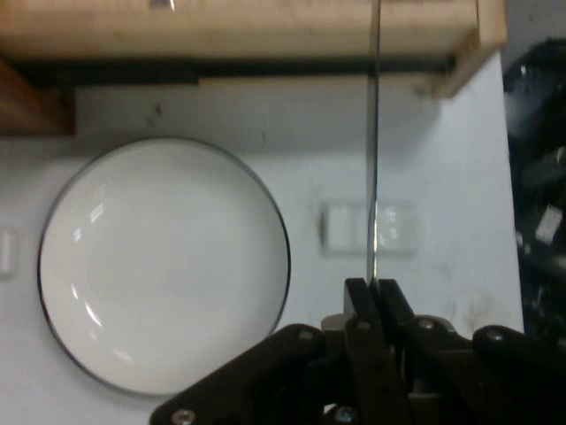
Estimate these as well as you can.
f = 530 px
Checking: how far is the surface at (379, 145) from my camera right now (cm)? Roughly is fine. ~41 cm
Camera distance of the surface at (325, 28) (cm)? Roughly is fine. ~32 cm
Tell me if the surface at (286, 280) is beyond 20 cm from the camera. yes
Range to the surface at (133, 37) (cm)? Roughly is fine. ~32 cm
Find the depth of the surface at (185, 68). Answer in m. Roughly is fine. ~0.37 m
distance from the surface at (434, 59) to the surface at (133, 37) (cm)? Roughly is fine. ~20 cm
